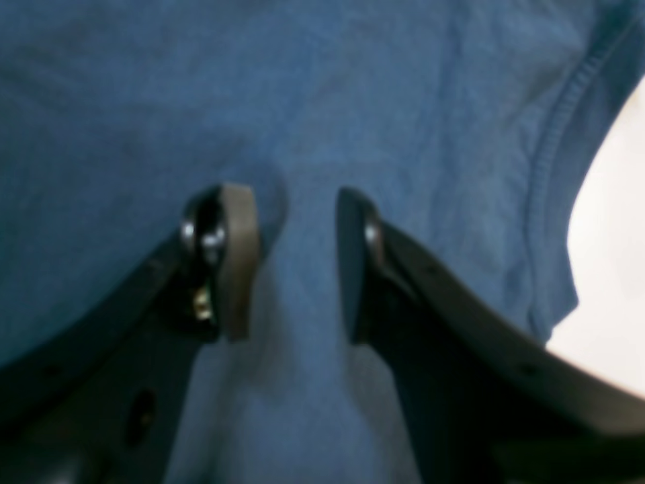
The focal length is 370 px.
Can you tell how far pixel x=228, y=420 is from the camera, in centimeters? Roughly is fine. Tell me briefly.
About 12 cm.

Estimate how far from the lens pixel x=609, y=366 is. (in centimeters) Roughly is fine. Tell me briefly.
21 cm from the camera.

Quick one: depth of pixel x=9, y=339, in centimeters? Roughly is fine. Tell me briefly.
About 10 cm.

